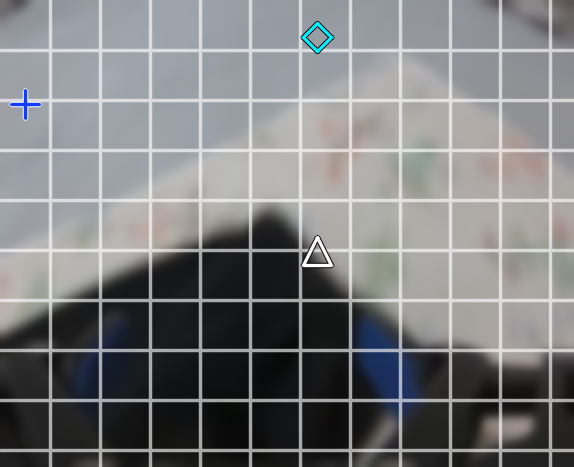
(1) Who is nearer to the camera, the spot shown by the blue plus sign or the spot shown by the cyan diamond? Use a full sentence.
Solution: In this photo, of the spot shown by the blue plus sign and the spot shown by the cyan diamond, the one closer to the camera is the spot shown by the cyan diamond.
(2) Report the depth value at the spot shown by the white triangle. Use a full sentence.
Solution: The distance between the lens and the spot shown by the white triangle is 24.3 cm.
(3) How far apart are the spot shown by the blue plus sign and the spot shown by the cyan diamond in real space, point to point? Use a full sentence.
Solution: The estimated distance from the spot shown by the cyan diamond to the spot shown by the blue plus sign is 32.9 cm.
